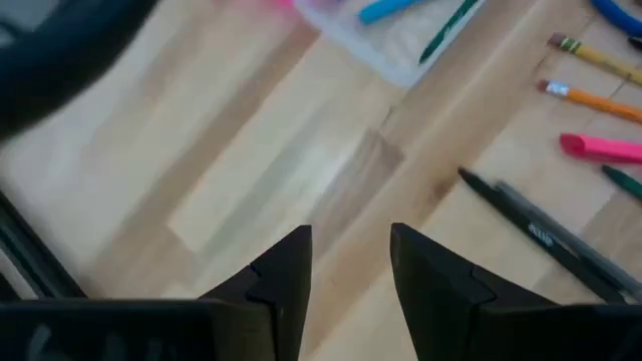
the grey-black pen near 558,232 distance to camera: 233 mm
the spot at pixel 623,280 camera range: 222 mm
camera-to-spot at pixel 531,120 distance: 249 mm
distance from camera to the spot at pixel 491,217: 246 mm
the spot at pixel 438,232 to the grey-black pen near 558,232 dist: 83 mm
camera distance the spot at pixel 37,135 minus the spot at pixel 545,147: 102 mm
